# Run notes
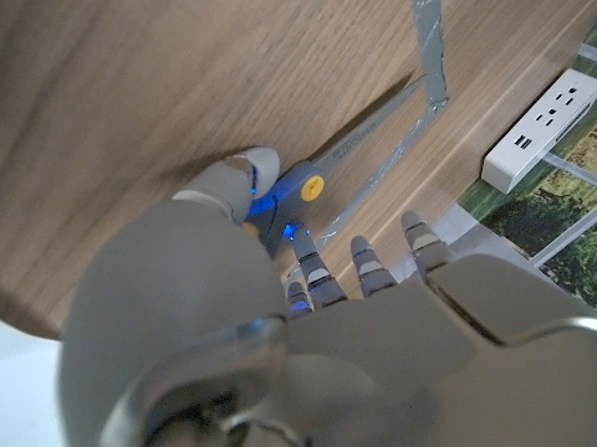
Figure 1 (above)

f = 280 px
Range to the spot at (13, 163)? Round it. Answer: 9 cm
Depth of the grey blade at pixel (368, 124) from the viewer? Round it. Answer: 17 cm
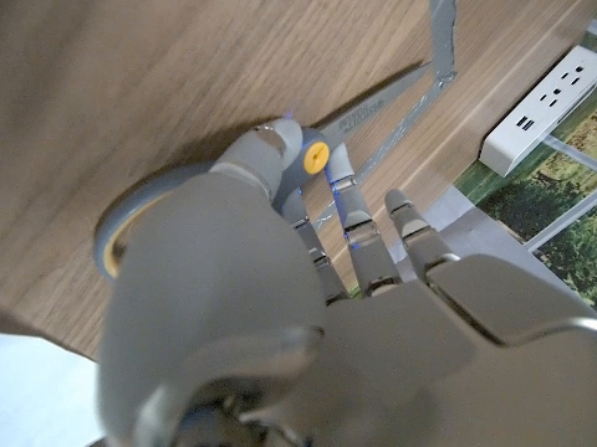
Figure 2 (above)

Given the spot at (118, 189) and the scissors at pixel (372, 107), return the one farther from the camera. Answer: The scissors at pixel (372, 107)
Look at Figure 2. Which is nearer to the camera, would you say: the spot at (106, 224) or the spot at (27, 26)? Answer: The spot at (27, 26)
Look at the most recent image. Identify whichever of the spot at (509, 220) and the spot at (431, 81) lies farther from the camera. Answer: The spot at (509, 220)
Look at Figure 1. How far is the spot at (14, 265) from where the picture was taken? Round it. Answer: 10 cm
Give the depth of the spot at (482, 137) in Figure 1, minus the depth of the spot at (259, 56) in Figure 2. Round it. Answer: 22 cm
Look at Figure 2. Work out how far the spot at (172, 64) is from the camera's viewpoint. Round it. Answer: 9 cm
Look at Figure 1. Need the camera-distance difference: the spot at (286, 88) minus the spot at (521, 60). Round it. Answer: -13 cm
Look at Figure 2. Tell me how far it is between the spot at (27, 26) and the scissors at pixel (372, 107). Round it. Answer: 15 cm
